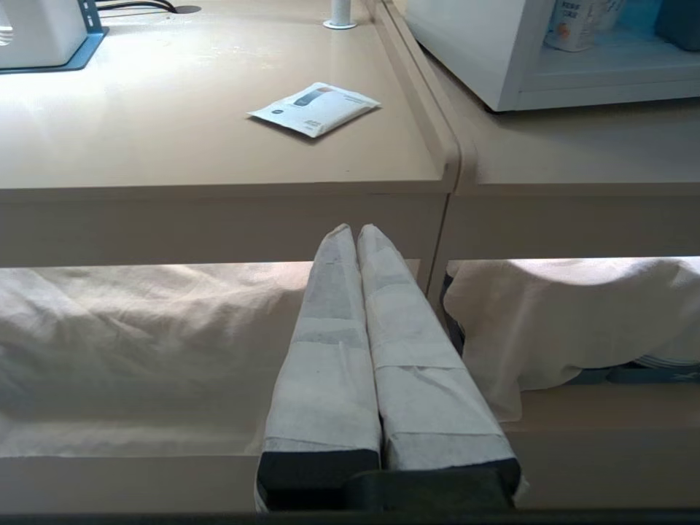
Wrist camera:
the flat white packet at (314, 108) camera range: 548 mm
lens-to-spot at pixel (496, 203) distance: 485 mm
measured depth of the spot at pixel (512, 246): 528 mm
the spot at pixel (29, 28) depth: 599 mm
